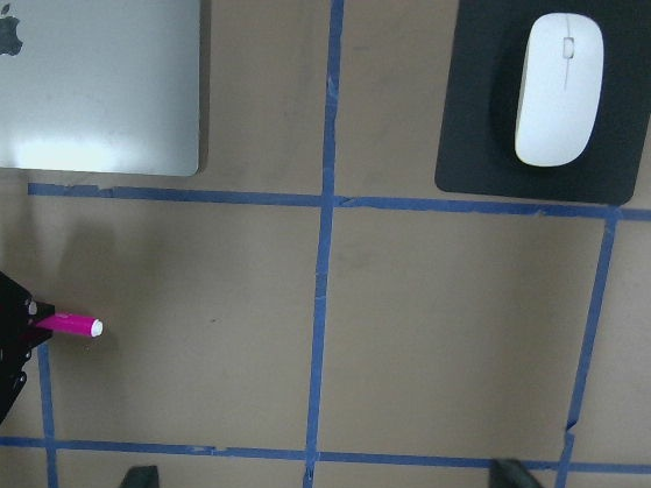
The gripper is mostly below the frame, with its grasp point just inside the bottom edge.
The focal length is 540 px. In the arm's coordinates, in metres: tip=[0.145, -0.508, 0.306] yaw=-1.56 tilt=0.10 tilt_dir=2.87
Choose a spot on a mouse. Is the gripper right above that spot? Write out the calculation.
Mouse: pixel (564, 57)
Spot straight below the gripper: (305, 280)
Error right in the picture ≈ 0.194 m
Error up in the picture ≈ 0.172 m
Picture right, in the arm's axes = (cos(yaw), sin(yaw)) = (cos(-1.56), sin(-1.56)) = (0.011, -1.000)
Picture up, in the arm's axes = (-sin(yaw), cos(yaw)) = (1.000, 0.011)
Move = error right * picture right + error up * picture up = 0.194 * (0.011, -1.000) + 0.172 * (1.000, 0.011) = (0.174, -0.192) m
Goal = tip + move = (0.145, -0.508) + (0.174, -0.192) = (0.319, -0.700) m
Distance to move = sqrt(0.174^2 + (-0.192)^2) = 0.259 m
Lined up (within 0.02 m)? 0.259 >= 0.02, so no
